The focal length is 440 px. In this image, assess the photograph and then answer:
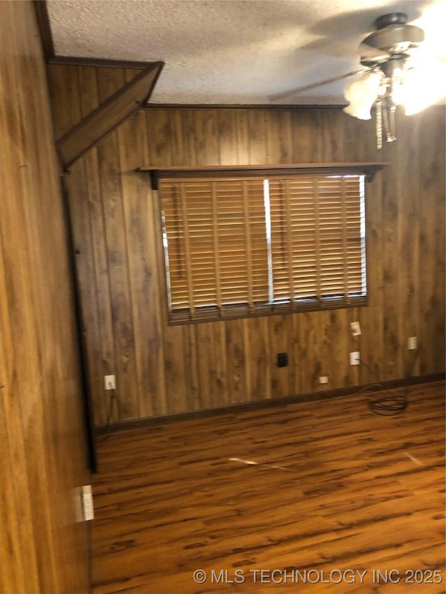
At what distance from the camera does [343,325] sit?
3926mm

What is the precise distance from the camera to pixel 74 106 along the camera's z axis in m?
2.44

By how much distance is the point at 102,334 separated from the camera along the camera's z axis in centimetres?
337

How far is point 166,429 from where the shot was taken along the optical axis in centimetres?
345

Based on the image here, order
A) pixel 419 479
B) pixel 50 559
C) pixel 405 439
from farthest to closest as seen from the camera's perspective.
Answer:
pixel 405 439 > pixel 419 479 > pixel 50 559

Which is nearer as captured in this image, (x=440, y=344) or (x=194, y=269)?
(x=194, y=269)

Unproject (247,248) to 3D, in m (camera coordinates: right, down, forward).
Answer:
(0.20, -0.39, 3.63)

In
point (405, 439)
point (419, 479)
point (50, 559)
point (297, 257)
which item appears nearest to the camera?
point (50, 559)

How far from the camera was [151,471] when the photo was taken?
9.33ft

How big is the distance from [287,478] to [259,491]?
0.22 metres

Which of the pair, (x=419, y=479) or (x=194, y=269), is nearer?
(x=419, y=479)

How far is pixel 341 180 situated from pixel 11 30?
3.27 meters

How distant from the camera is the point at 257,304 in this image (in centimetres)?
373

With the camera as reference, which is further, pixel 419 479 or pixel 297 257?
pixel 297 257

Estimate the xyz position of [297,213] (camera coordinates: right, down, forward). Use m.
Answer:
(0.63, -0.70, 3.73)

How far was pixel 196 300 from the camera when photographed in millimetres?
3572

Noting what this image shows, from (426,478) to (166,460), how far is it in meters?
1.62

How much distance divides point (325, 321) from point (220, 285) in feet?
3.31

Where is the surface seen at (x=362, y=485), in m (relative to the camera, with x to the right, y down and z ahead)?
(0.82, 1.10, 2.59)

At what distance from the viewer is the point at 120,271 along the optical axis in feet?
11.0

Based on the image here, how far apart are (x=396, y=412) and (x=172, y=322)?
194 centimetres

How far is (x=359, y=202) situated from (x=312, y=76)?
4.15 feet

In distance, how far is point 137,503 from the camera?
8.21 feet
